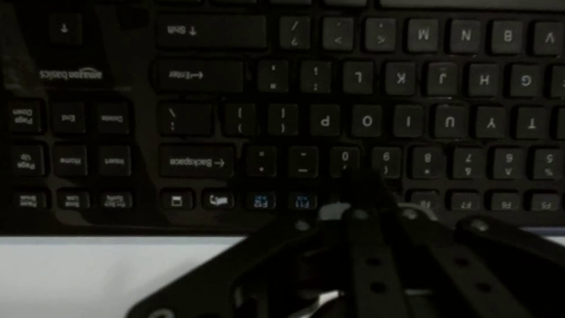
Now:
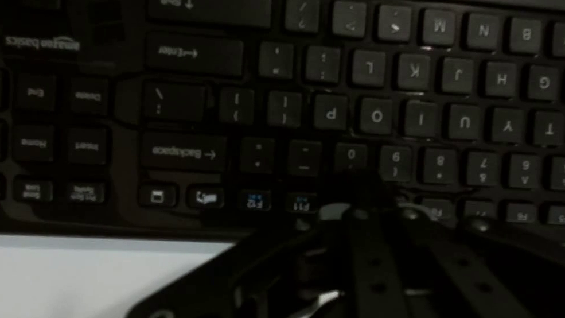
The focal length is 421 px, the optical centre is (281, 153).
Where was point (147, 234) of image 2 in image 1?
[170, 232]
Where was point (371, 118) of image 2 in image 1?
[362, 123]
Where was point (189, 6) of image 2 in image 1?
[192, 33]
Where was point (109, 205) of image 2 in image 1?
[138, 209]
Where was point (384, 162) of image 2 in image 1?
[375, 162]
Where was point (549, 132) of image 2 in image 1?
[531, 126]
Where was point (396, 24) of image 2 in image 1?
[382, 35]
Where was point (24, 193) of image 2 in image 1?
[66, 202]
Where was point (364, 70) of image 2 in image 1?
[353, 80]
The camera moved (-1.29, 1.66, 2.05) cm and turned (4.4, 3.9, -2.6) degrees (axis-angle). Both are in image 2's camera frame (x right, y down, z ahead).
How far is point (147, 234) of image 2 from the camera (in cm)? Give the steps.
In image 1: (170, 232)
Lens distortion: small
Without the rotation = (170, 232) rotated by (-4.4, -3.9, 2.6) degrees = (132, 262)
Shift in y = 262 - 234 = 28 px
Pixels from centre = 262 - 153 = 109 px
Depth = (focal length * move down - pixels from centre * move ahead) / shift = (421 * 1.66 - 109 * 2.05) / 28 = (698.86 - 223.45) / 28 = 475.41 / 28 = 17.0 cm
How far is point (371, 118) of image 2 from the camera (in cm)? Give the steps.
In image 1: (362, 123)
Lens distortion: small
Without the rotation = (362, 123) rotated by (-4.4, -3.9, 2.6) degrees = (333, 159)
Shift in y = 159 - 118 = 41 px
Pixels from centre = 159 - 153 = 6 px
Depth = (focal length * move down - pixels from centre * move ahead) / shift = (421 * 1.66 - 6 * 2.05) / 41 = (698.86 - 12.3) / 41 = 686.56 / 41 = 16.7 cm
